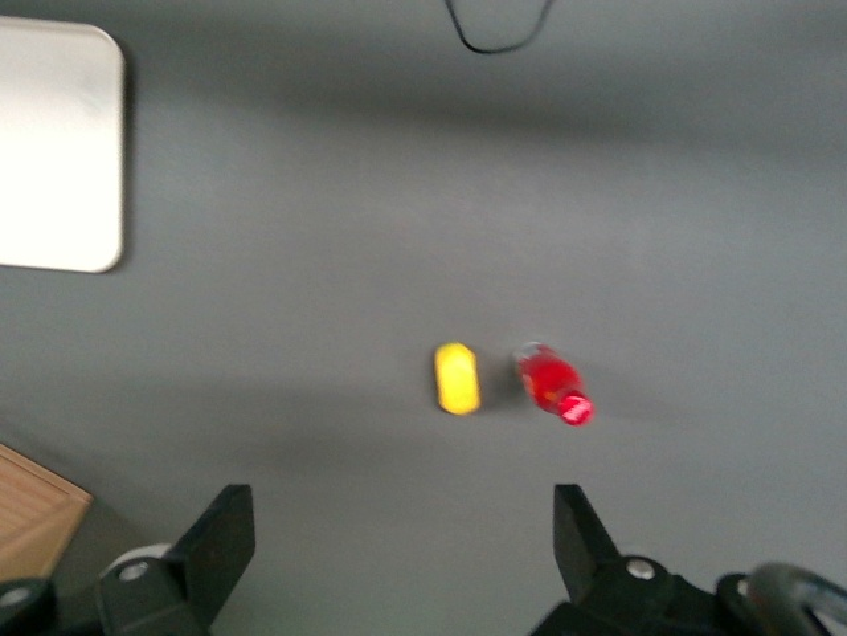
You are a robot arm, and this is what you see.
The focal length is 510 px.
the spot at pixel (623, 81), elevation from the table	0.0 inches
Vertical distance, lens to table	23.2 inches
